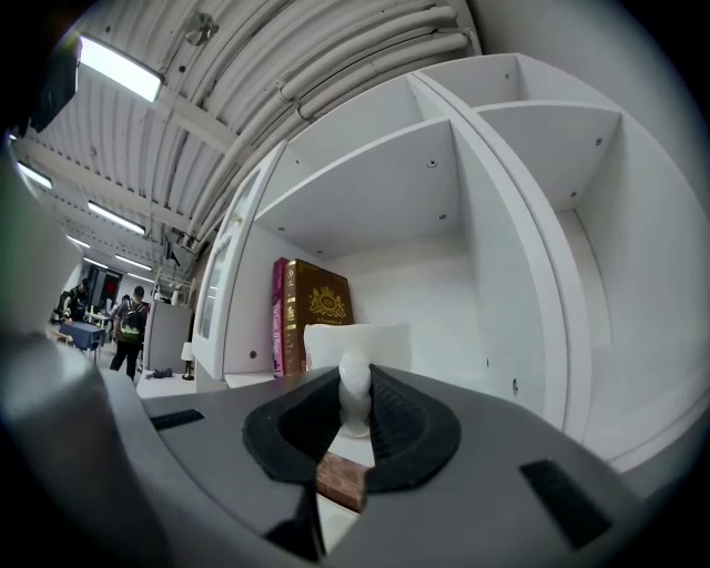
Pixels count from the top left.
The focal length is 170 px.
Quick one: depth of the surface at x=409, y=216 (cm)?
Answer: Around 29.9 centimeters.
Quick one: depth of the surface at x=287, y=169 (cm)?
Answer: Around 41.6 centimeters.
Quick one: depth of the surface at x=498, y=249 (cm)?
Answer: Around 12.5 centimeters.
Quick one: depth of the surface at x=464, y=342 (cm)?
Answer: Around 26.3 centimeters.
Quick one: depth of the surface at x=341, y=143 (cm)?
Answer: Around 41.6 centimeters.
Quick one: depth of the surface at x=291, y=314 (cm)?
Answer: Around 27.3 centimeters.
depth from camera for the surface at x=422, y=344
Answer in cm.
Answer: Around 30.2 centimeters.
